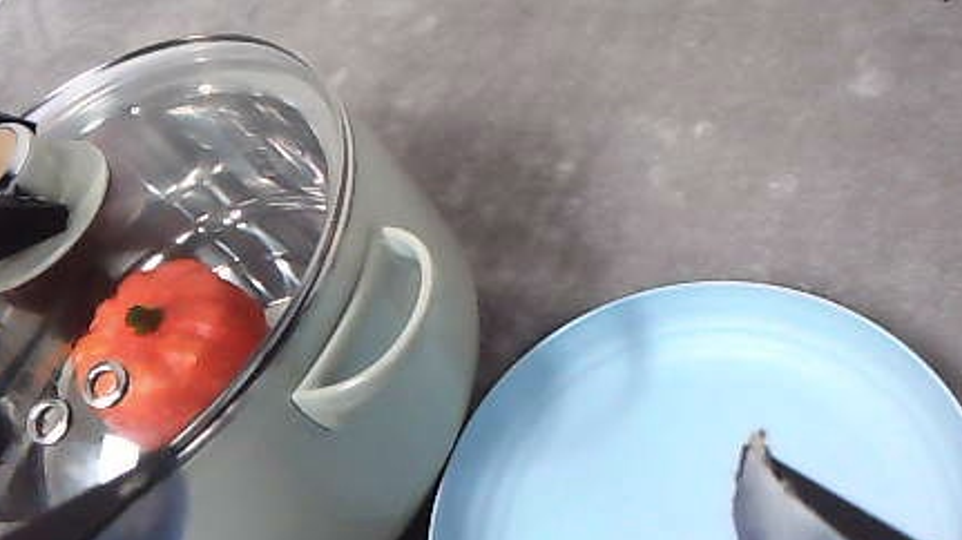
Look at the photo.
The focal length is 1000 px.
Q1. To move the orange pumpkin at (179, 331) farther from the middle of the picture, which way would it have to go, right or left?
A1. left

Q2. Which half of the photo could be discarded by mistake without losing the orange pumpkin at (179, 331), left or right?
A2. right

